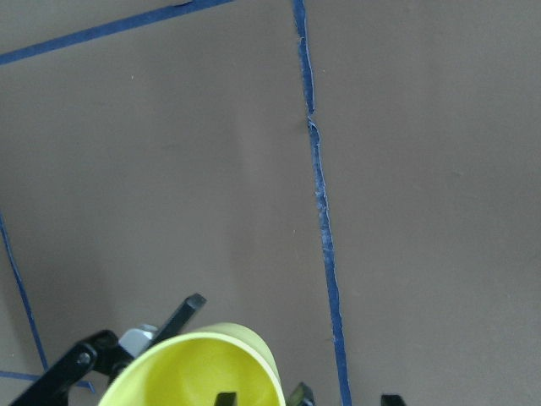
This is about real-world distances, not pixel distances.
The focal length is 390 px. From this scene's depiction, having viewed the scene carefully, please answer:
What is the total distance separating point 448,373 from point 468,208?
0.492 ft

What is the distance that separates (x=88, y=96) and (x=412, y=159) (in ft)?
1.023

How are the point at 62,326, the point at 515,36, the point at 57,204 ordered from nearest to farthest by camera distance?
the point at 515,36, the point at 57,204, the point at 62,326

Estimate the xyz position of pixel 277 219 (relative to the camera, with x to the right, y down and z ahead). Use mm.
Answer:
(6, 16, 357)

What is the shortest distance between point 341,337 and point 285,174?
0.161 m

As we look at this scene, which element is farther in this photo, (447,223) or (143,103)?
(143,103)

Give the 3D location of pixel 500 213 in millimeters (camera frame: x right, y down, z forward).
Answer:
(174, 9, 298)

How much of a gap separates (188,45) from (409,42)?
0.184 m

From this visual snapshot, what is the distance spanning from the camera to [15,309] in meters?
0.502

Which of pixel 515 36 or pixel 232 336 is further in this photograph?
pixel 515 36

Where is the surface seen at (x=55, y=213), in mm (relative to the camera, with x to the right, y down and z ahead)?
(-243, 13, 440)

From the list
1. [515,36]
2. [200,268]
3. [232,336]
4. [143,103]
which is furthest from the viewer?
[200,268]

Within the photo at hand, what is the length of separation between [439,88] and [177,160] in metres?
0.236

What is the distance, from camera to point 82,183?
1.369ft

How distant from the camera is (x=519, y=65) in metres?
0.270

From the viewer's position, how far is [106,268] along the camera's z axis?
0.436 m

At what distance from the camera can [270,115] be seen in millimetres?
335

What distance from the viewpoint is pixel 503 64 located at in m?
0.273

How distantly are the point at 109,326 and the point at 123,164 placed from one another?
19.6 centimetres

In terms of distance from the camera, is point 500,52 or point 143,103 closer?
point 500,52

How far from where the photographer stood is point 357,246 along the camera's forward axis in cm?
34.0

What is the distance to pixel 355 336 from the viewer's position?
36.1cm

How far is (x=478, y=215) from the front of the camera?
0.303m
